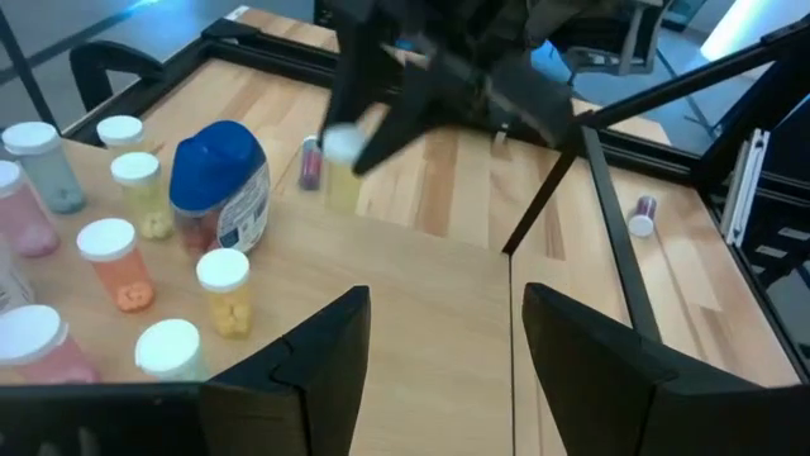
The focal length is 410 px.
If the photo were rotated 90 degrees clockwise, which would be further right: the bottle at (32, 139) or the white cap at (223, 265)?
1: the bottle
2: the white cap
1: the bottle
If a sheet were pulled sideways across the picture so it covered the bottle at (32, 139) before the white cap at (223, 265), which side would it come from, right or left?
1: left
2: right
1: left
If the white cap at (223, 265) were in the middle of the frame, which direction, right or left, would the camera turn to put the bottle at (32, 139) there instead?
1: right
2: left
2: left
